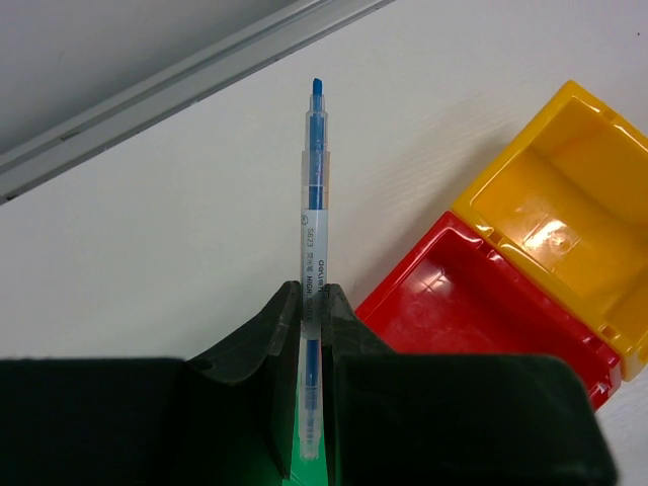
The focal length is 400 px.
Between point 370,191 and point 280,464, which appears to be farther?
point 370,191

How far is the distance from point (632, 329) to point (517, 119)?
185 mm

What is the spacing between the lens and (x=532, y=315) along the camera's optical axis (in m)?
0.266

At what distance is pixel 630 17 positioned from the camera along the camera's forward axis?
13.08 inches

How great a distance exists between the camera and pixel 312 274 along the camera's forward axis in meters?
0.142

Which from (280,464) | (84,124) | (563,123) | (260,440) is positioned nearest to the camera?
(260,440)

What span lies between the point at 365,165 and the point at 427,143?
57mm

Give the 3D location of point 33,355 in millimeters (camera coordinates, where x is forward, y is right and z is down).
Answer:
(363, -272, 100)

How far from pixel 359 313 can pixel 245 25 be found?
1.040 feet

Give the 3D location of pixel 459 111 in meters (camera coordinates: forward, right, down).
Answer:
(0.340, 0.114, -0.118)

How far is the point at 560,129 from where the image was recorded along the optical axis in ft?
0.935

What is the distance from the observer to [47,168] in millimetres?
393

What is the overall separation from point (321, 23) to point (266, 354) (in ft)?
1.212

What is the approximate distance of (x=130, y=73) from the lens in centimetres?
39.3

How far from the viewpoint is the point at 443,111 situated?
1.120 feet

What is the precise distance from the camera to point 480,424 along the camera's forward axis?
3.1cm

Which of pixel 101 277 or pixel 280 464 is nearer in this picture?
pixel 280 464
